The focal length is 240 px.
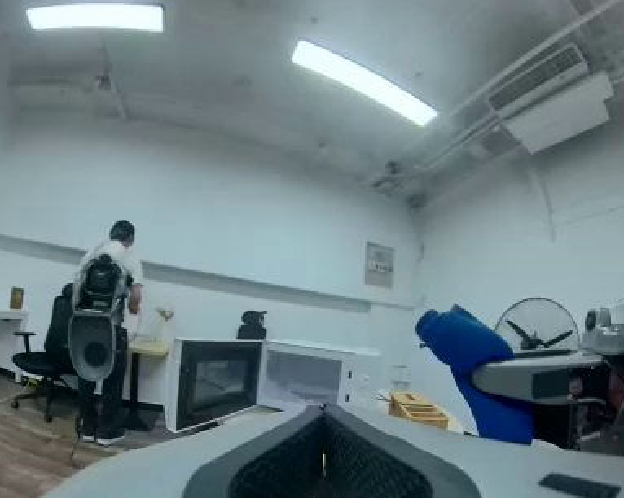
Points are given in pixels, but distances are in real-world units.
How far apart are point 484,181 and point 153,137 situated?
3746 mm

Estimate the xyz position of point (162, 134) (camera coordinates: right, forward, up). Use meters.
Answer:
(-1.670, 2.470, 1.344)

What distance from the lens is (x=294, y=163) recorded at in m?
2.94

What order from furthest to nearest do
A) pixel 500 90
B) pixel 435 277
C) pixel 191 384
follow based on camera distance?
pixel 435 277 > pixel 500 90 > pixel 191 384

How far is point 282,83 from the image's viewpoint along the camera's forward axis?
223.3 cm

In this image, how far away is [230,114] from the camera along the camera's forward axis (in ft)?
8.01

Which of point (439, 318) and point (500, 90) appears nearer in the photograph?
point (439, 318)

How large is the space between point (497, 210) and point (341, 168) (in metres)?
1.89

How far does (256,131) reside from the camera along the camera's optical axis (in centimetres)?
264.8

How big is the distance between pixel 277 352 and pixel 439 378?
2461 mm

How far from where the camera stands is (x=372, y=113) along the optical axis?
2403 millimetres

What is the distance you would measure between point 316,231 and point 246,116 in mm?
1466

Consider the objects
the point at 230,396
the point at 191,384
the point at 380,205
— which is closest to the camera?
the point at 191,384

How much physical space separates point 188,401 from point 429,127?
2.87m

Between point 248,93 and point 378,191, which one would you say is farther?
point 378,191

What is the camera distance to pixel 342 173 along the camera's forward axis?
3172 mm

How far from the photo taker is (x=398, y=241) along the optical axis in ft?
10.58

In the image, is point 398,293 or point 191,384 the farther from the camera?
point 398,293

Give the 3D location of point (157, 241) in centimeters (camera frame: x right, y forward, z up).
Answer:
(-151.5, 220.1, 10.7)

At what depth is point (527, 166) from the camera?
201.5 centimetres

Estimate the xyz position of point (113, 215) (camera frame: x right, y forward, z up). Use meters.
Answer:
(-1.982, 2.099, 0.395)

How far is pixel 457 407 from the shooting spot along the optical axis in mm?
2018

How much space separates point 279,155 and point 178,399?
2.84 m
